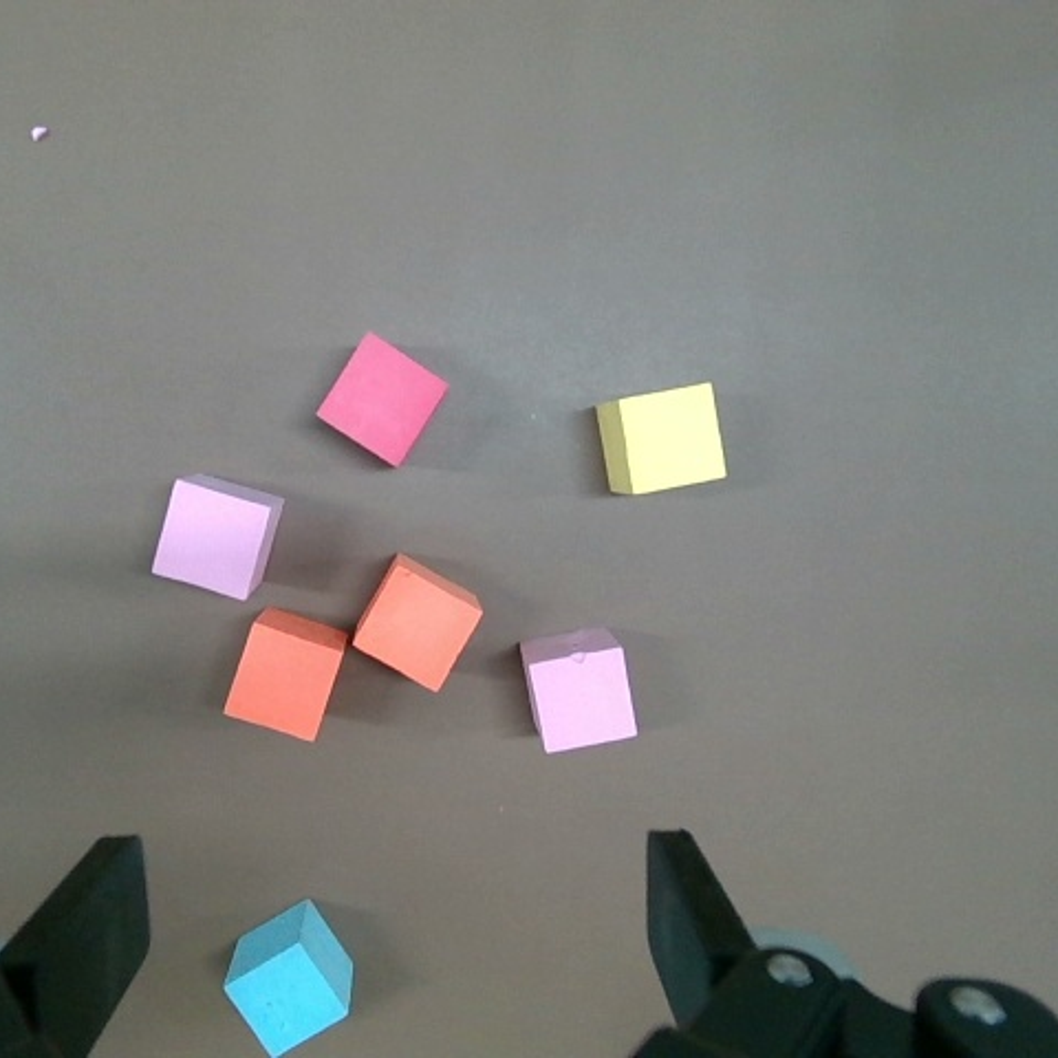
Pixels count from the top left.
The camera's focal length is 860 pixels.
If the orange block at (x=417, y=622) slid into the purple block at (x=578, y=688), which way would the purple block at (x=578, y=688) get knocked from the camera's view, left or right?

Right

Which vertical edge of the picture, left or right, is furthest from the light blue block at (x=289, y=968)?

Right

Tap the purple block at (x=578, y=688) on its side farthest from the pink block at (x=384, y=397). Does it scoot left or right as the camera sees it?

Left

For someone standing in front of the camera and facing it, is the light blue block at (x=289, y=968) to their left or right?

Right

